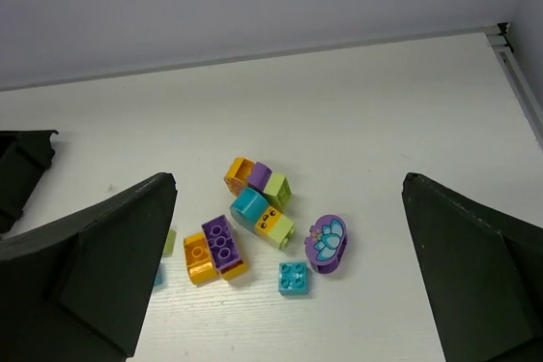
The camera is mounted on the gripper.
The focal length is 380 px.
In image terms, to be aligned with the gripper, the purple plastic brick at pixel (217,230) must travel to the right.
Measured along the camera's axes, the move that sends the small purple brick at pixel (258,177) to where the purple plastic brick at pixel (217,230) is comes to 0.05 metres left, 0.07 metres down and 0.01 metres back.
